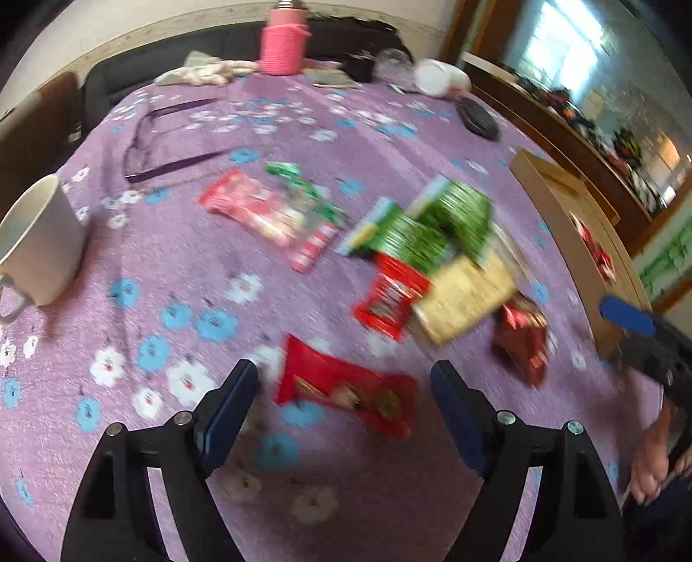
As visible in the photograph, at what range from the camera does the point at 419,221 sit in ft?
0.504

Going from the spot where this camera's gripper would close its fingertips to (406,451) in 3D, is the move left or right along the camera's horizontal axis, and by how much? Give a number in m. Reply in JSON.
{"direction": "right", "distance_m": 0.031}

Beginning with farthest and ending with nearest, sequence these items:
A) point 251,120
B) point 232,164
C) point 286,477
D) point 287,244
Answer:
point 251,120
point 232,164
point 287,244
point 286,477

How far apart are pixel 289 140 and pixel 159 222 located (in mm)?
147

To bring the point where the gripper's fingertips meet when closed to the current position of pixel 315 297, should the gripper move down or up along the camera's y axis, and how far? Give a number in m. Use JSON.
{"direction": "up", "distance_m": 0.031}

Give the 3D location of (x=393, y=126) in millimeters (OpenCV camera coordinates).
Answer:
(60, -200, 275)

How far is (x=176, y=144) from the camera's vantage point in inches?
8.22

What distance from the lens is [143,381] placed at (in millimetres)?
105

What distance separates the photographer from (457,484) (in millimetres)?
104

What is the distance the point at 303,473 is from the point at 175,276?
0.431ft

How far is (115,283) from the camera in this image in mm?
126

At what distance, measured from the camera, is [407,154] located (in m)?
0.246

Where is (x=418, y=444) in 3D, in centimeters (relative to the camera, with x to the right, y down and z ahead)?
(3.8, 7.8, 11.5)

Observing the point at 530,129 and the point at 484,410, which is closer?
the point at 484,410

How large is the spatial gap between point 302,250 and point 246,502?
0.141 m

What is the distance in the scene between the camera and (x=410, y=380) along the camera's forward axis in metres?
0.133

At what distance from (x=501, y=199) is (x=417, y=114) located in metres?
0.201

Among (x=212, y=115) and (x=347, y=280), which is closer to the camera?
(x=347, y=280)

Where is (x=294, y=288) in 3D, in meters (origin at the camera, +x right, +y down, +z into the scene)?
(-0.028, -0.001, 0.150)

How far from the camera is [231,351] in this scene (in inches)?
4.92

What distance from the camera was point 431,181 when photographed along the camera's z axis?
0.745ft

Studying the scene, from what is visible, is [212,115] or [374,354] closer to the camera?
[374,354]

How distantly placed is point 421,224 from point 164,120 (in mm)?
352

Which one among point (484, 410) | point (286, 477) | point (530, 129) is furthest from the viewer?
point (530, 129)

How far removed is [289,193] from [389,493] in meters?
0.187

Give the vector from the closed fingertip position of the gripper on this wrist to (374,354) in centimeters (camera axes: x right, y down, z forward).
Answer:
(1.6, -0.1, 0.7)

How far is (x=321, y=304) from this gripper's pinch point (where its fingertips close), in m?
0.034
